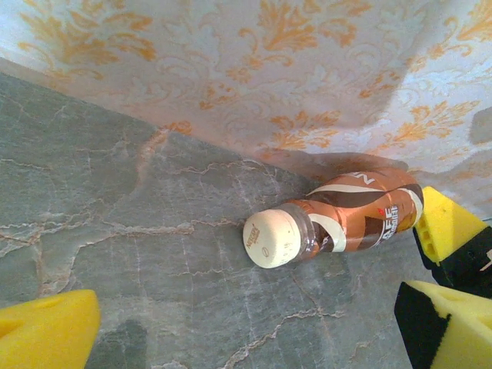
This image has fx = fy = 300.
[request] In 'from the camera, the white cap at (270, 232) is on the ___ of the bottle at (350, 214)', which option is correct, left or right?
[reply] left
[request] Suppose the camera faces due south. Is the bottle at (350, 214) on the east or west side of the white cap at (270, 232)?
[reply] west
